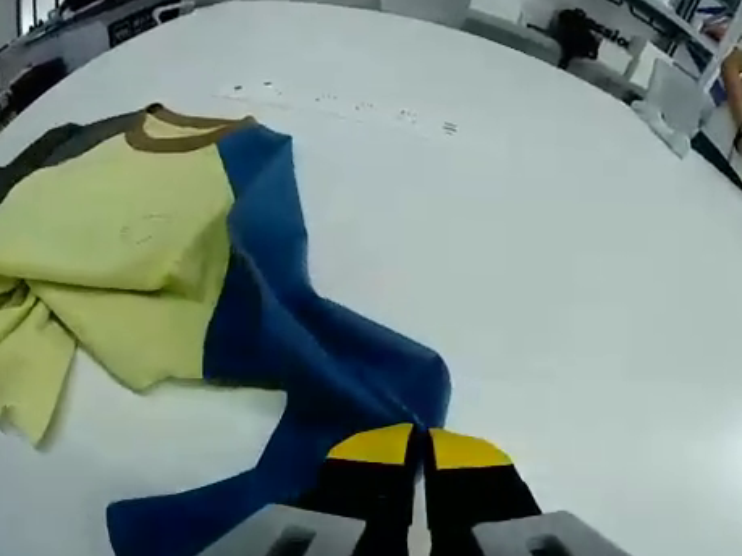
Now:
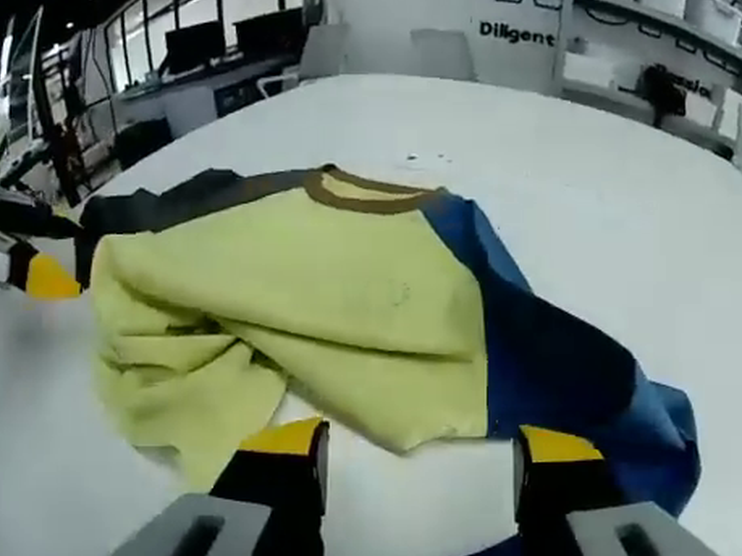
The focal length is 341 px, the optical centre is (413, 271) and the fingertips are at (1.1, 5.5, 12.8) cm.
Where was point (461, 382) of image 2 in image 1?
[190, 320]
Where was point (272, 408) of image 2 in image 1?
[66, 365]
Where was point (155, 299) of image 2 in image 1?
out of view
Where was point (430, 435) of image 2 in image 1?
[160, 375]
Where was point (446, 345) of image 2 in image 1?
[172, 279]
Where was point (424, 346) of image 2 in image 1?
[151, 282]
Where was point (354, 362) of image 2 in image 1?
[104, 306]
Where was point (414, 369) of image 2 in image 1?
[150, 308]
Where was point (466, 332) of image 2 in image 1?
[201, 267]
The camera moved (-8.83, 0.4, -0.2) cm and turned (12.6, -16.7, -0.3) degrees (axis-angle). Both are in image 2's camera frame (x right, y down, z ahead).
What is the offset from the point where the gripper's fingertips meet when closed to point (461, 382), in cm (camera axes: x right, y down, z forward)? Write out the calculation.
In image 1: (190, 320)
Lens distortion: too large to triangulate
Estimated depth ~ 15.7 cm
Right of the camera ~ 2.3 cm
Down from the camera ~ 5.3 cm
Offset = (right, down, depth) - fingertips = (2.3, 5.3, 15.7) - (1.1, 5.5, 12.8) = (1.2, -0.2, 2.9) cm
If I closed now, would that point be between the fingertips? no
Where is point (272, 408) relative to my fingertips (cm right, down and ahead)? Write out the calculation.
In image 1: (66, 365)
Lens distortion: too large to triangulate
Estimated depth ~ 14.3 cm
Right of the camera ~ -6.7 cm
Down from the camera ~ 6.5 cm
Offset = (right, down, depth) - fingertips = (-6.7, 6.5, 14.3) - (1.1, 5.5, 12.8) = (-7.8, 1.0, 1.5) cm
If I closed now, would that point be between the fingertips? no
